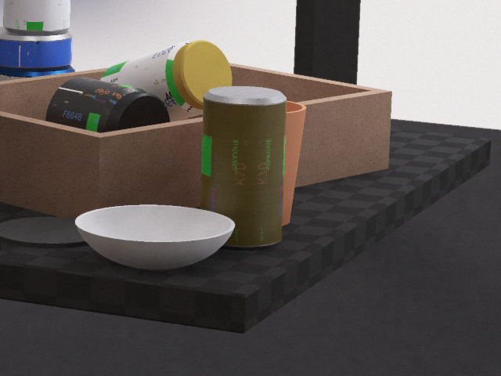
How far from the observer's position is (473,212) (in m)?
5.089

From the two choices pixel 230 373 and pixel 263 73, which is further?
pixel 230 373

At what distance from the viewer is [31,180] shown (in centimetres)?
169.8

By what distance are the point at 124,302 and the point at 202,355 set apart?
2.326 m

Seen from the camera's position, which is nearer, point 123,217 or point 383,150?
point 123,217

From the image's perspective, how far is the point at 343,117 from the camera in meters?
1.861

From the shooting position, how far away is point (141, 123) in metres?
1.826

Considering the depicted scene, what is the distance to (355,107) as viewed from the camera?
1872 mm

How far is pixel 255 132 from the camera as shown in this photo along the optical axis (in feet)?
5.135

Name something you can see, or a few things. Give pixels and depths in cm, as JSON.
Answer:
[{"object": "bowl", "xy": [154, 229], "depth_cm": 159.1}, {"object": "coaster", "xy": [41, 233], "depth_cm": 160.7}]

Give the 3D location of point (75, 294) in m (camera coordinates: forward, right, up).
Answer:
(1.512, -0.132, -0.080)

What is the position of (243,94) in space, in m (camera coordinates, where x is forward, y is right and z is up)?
(1.580, -0.005, 0.074)

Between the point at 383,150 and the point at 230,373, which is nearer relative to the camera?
the point at 383,150

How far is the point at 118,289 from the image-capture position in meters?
1.497

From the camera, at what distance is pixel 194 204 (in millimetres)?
1731

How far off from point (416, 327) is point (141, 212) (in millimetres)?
2499

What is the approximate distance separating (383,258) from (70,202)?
2.967 meters

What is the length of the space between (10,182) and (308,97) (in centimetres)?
36.9
